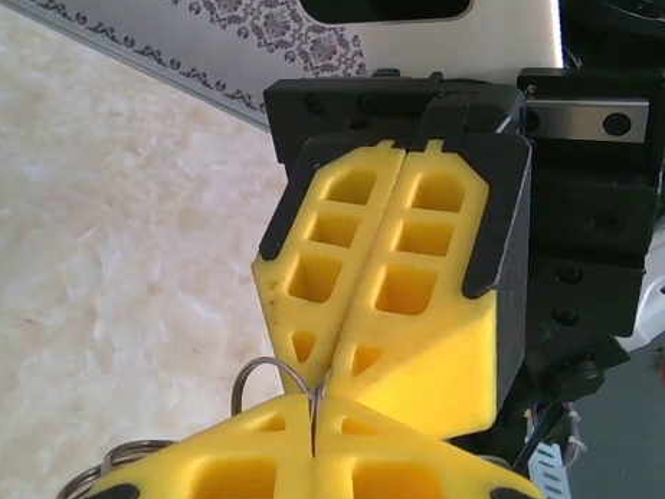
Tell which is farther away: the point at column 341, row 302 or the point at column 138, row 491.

the point at column 341, row 302

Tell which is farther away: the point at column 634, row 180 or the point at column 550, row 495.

the point at column 550, row 495

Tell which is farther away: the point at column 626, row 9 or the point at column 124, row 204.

the point at column 124, row 204

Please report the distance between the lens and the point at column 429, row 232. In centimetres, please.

11.2 cm

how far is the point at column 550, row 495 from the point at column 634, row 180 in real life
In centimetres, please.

43.2 cm

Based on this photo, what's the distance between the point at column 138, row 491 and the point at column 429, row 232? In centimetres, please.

7.0 cm

